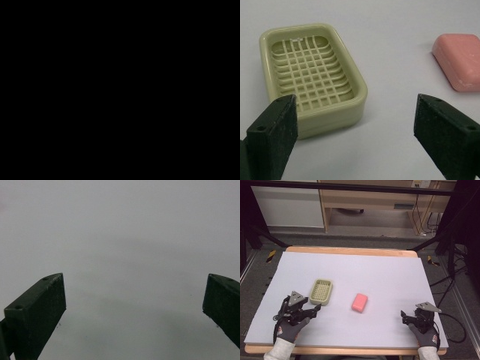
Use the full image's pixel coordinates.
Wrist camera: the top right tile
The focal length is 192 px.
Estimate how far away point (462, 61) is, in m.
0.208
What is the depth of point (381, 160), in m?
0.162
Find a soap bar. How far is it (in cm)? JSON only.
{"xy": [469, 61], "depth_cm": 20.7}
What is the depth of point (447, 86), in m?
0.221
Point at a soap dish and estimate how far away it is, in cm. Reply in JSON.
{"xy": [312, 77], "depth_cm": 19.3}
